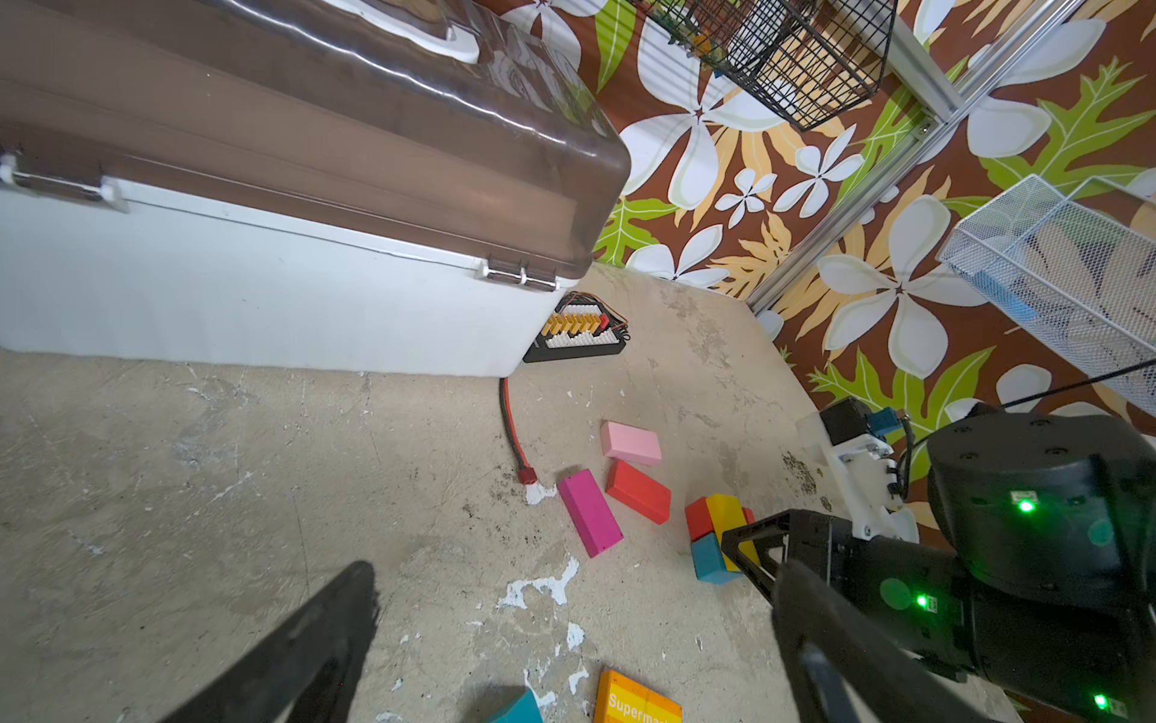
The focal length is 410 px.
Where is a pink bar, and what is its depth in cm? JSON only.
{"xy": [587, 508], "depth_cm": 33.0}
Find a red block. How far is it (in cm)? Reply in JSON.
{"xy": [632, 488], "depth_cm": 36.3}
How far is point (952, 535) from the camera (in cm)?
19.6
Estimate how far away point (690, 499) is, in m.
0.410
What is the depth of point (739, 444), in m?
0.507
